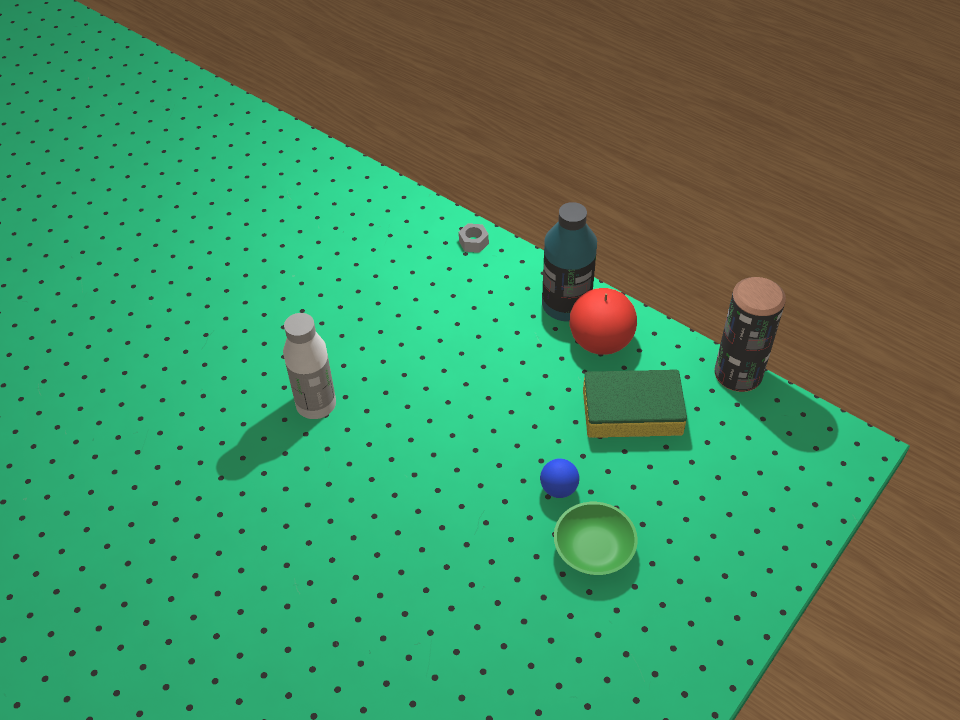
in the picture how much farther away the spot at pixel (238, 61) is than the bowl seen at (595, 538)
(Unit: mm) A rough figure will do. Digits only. 1797
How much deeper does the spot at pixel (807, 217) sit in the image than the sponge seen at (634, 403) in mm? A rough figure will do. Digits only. 1332
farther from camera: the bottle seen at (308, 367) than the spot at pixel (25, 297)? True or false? False
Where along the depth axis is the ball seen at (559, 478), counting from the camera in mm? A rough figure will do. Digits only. 1106
